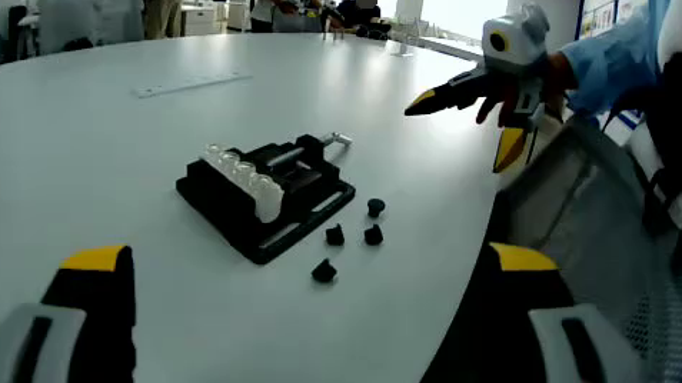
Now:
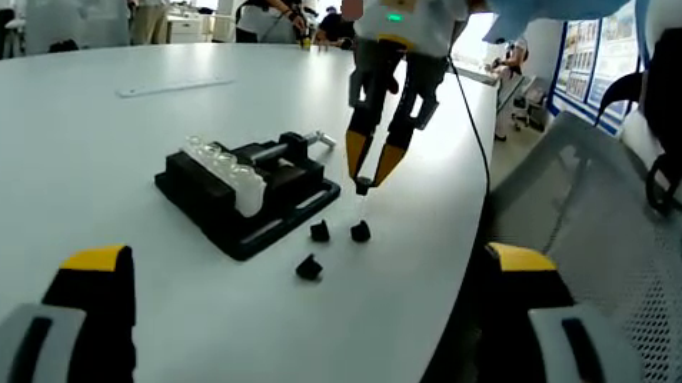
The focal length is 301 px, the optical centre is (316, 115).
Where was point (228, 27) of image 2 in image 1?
[242, 14]
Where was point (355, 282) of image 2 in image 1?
[366, 284]
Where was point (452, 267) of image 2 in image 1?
[459, 270]
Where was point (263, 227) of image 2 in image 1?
[281, 232]
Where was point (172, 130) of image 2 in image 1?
[191, 131]
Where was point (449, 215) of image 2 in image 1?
[460, 215]
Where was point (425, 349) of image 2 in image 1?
[428, 349]
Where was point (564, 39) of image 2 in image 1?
[579, 25]
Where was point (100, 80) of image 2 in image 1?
[117, 80]
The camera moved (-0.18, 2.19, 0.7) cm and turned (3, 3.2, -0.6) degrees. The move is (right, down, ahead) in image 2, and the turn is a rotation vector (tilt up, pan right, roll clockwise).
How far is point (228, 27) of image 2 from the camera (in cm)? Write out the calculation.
Match in image 1: (242, 14)
Lens distortion: small
Without the rotation = (242, 14) rotated by (-3, -3.2, 0.6) degrees = (226, 29)
Shift in x = 226 - 228 = -2 px, too small to triangulate
Depth: about 543.0 cm
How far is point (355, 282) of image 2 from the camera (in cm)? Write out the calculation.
Match in image 1: (366, 284)
Lens distortion: too large to triangulate
Depth: about 20.2 cm
